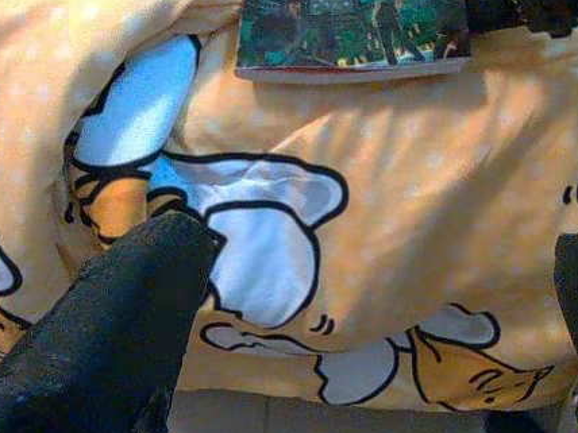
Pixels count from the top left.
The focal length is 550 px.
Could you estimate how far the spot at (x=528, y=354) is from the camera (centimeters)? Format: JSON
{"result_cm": 50.0}
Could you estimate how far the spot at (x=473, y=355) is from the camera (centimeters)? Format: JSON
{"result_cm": 53.6}
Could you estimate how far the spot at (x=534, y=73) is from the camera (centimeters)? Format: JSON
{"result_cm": 33.0}
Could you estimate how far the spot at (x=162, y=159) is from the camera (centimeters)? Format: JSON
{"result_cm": 37.2}
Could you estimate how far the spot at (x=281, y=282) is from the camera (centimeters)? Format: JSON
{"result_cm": 39.9}
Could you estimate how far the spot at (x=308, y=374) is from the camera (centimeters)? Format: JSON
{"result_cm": 59.7}
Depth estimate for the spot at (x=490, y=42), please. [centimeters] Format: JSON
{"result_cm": 33.9}
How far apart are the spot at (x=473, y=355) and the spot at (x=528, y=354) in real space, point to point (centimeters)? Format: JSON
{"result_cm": 5.6}
